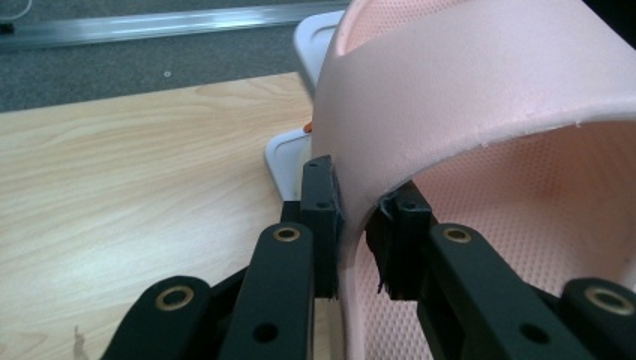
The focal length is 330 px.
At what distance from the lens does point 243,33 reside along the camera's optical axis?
3.891 ft

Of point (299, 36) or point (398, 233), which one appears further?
point (299, 36)

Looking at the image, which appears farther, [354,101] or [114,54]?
[114,54]

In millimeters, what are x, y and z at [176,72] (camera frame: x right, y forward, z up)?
(-471, 1076, 357)

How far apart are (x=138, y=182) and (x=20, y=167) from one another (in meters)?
0.09

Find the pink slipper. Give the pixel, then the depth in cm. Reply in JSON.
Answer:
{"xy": [480, 90], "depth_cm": 7.7}

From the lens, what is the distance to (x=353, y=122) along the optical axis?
0.324ft

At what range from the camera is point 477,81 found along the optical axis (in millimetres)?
79

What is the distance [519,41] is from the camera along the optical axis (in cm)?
8.0

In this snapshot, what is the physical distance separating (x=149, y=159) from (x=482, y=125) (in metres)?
0.30

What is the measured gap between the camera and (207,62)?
111.3 centimetres

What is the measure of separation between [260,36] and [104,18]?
514 millimetres

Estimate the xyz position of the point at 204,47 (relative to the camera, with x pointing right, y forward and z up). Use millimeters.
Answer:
(-395, 1130, 464)

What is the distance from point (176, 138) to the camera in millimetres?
319

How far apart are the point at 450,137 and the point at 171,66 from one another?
3.897 feet

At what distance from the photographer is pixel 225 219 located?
12.05 inches

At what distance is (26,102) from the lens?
946 mm

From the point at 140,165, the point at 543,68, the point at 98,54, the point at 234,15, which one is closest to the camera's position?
the point at 543,68
